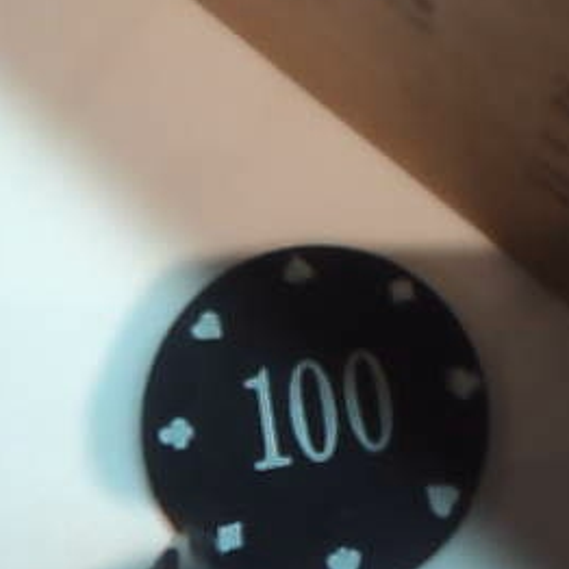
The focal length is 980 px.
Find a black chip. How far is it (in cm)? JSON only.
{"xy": [318, 402], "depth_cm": 10.9}
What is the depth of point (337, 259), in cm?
11.5
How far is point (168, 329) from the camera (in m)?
0.115
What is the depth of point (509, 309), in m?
0.112
